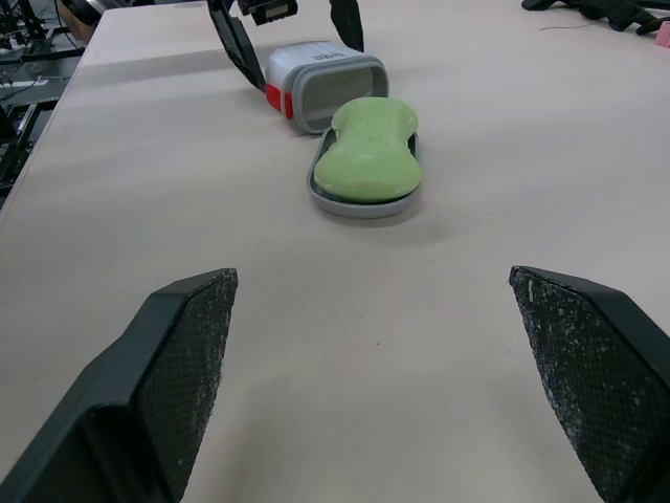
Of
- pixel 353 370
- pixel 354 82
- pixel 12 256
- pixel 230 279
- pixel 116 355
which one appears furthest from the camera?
pixel 354 82

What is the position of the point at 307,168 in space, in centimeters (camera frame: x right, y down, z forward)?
(-1.9, -4.8, 24.2)

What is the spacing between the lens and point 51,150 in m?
0.270

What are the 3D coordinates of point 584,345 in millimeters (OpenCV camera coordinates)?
(45, 18, 74)

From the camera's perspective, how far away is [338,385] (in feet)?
0.440

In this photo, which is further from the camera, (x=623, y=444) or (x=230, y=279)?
(x=230, y=279)

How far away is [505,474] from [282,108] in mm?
238

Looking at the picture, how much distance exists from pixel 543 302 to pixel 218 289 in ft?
0.237

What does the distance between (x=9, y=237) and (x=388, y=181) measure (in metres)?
0.192

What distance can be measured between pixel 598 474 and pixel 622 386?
0.019m

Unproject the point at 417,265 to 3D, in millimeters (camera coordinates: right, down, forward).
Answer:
(34, 7, 178)

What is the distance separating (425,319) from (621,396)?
9.1 cm

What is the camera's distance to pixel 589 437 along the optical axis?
0.241 ft

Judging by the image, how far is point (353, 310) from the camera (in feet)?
0.522

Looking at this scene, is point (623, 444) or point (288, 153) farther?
point (288, 153)

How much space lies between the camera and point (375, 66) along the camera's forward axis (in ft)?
0.892

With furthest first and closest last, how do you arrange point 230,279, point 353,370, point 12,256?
point 12,256 > point 353,370 > point 230,279

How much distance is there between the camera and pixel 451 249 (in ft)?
0.603

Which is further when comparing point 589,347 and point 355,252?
point 355,252

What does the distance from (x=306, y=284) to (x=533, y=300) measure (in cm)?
9.7

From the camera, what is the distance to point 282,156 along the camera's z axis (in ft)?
0.829

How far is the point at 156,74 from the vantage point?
14.25 inches

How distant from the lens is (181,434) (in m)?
0.069
